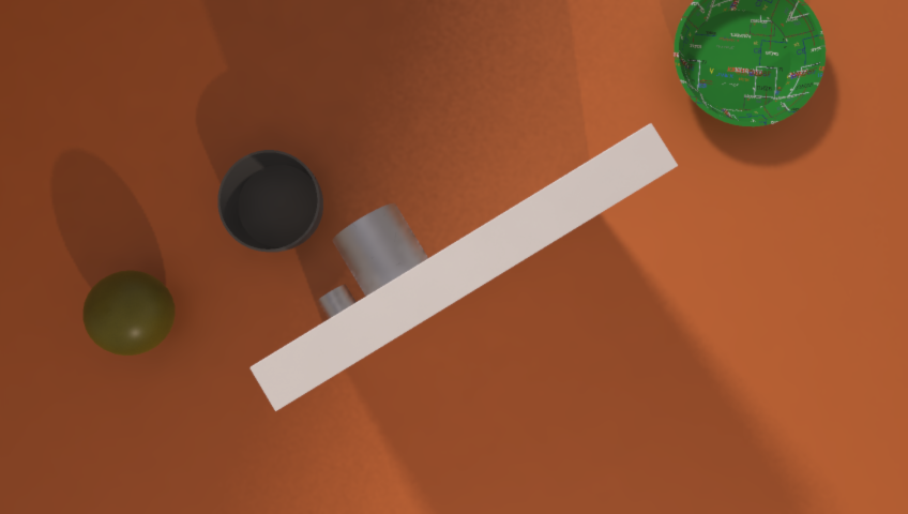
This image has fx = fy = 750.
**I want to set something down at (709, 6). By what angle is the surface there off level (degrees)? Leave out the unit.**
57

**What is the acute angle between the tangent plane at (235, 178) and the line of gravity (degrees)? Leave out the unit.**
5

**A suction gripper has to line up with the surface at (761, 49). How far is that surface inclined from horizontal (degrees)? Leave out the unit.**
0

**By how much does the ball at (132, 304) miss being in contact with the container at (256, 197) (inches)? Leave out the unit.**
2.2

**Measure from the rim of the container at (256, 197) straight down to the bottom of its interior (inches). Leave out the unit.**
1.2

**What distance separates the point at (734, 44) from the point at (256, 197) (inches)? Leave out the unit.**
13.9

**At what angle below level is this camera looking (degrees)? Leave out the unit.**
87

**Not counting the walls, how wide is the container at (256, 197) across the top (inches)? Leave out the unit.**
2.6

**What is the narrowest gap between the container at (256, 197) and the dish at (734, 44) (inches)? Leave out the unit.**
10.0

